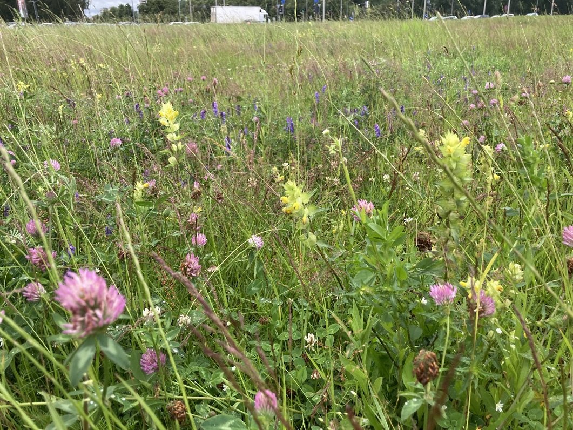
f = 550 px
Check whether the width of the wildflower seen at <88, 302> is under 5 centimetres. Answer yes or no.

Yes

